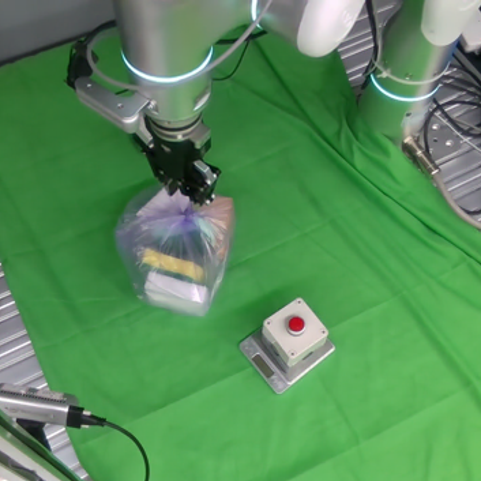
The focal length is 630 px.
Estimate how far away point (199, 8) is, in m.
0.610
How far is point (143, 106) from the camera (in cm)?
73.2
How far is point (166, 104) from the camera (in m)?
0.710
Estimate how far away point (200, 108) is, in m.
0.740
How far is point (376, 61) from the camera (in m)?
1.067
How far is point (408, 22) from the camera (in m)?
0.957
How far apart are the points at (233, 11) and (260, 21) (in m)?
0.033
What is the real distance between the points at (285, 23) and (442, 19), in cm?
38.4
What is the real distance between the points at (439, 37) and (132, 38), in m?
0.535
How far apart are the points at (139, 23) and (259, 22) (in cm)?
13.3
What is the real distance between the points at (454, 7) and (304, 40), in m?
0.377
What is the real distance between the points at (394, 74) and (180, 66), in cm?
50.8
